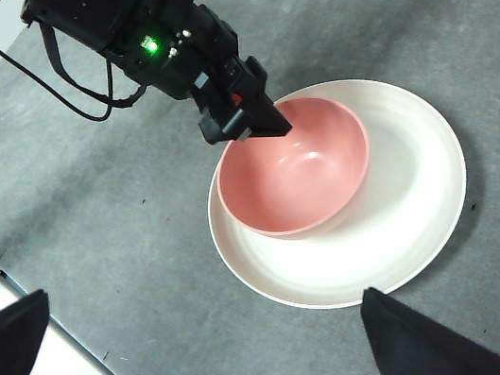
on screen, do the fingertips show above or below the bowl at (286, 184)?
Below
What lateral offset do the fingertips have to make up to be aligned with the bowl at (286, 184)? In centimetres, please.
Right 7.3 centimeters
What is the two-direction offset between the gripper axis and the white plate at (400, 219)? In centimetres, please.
Right 14.7 centimeters, down 5.9 centimeters
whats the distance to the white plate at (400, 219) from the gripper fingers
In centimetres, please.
24.9 centimeters
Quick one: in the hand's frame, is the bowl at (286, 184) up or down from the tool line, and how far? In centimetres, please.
Down 5.3 centimeters
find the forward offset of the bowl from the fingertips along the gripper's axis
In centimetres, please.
25.6 centimeters
